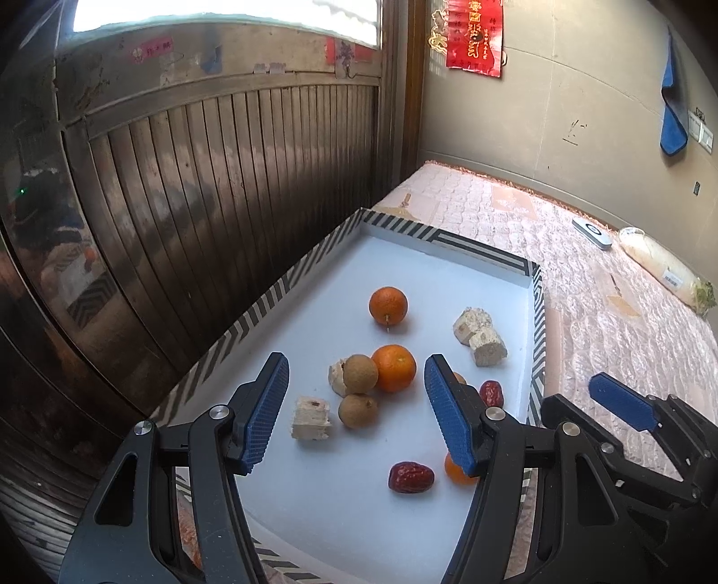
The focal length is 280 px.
The segment joining the tray near [431, 236] and the pale cut chunk near [311, 418] has a length of 9.3 inches.
The scene depth at the longan near [360, 374] is 6.6 inches.
Measured from the camera, the tray near [431, 236] is 11.9 inches away.
